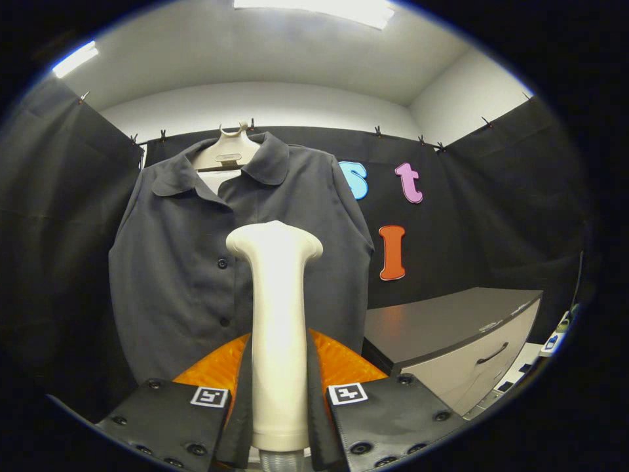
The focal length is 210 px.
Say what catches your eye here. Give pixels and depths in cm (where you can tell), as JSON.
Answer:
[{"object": "pale hanger", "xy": [228, 153]}, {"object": "cream garment steamer", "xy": [278, 328], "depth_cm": 10.8}, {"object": "dark grey buttoned shirt", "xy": [183, 262], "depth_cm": 29.5}, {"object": "grey cabinet", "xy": [444, 328], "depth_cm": 34.2}]

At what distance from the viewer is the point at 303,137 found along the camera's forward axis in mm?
1220

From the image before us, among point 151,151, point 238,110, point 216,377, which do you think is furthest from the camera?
point 238,110

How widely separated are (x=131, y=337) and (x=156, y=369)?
0.261 ft

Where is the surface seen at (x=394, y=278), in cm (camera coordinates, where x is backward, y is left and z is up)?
(-112.0, -45.5, -26.5)

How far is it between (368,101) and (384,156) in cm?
122.4

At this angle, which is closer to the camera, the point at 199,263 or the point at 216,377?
the point at 216,377

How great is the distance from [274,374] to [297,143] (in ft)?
4.36

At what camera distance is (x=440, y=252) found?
120.6 cm

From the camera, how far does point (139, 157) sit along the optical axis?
3.386 feet

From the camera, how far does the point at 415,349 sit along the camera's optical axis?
0.28 m

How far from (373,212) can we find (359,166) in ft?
1.11

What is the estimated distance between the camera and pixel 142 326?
240mm

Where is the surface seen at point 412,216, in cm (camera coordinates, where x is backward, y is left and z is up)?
(-121.7, -60.5, 14.3)

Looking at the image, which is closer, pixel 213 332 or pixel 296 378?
pixel 296 378

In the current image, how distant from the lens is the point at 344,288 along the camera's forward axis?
1.036 ft

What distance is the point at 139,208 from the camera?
0.30 meters

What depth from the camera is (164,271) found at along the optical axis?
0.929 feet
